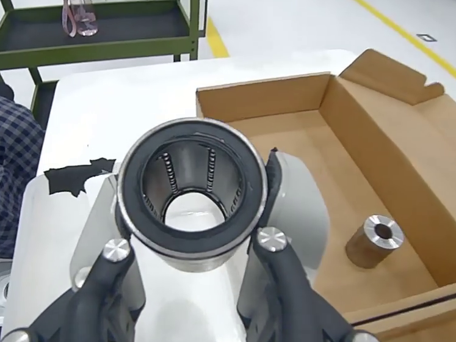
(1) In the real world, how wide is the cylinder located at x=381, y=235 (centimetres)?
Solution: 3.9 cm
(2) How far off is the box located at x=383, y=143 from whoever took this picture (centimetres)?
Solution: 35.8 cm
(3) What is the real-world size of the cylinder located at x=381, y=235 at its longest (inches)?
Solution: 2.4 in
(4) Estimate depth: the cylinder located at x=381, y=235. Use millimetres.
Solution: 297 mm
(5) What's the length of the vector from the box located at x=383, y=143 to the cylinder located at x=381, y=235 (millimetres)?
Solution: 126 mm
